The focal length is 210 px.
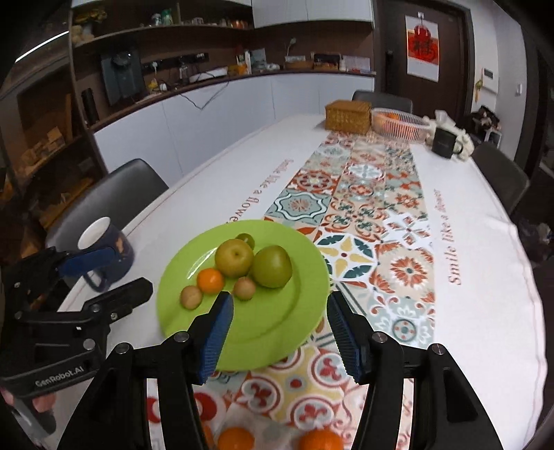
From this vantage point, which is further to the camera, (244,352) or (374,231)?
(374,231)

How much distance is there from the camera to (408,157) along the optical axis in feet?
1.717

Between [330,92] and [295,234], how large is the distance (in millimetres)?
1699

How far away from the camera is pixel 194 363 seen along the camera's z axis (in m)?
0.064

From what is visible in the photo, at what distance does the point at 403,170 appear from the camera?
1.529 ft

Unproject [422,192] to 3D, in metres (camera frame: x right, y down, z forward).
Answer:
(0.316, -0.102, 0.390)

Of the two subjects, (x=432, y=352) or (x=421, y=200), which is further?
(x=421, y=200)

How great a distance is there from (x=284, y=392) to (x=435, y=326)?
19.1 centimetres

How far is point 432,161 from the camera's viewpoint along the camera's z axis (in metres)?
0.511

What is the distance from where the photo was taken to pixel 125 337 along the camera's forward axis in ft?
0.698

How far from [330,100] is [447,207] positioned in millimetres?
1570

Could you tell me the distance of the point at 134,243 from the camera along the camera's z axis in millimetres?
350

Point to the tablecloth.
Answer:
[485, 242]

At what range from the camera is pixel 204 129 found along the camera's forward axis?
1.096 m

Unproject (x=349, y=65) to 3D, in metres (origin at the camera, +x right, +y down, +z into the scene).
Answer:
(0.608, -1.515, 1.341)

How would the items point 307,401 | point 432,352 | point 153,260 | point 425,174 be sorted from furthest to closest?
point 425,174 > point 153,260 > point 307,401 > point 432,352

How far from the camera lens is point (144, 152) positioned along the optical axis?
0.803 metres

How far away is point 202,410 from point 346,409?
0.144 m
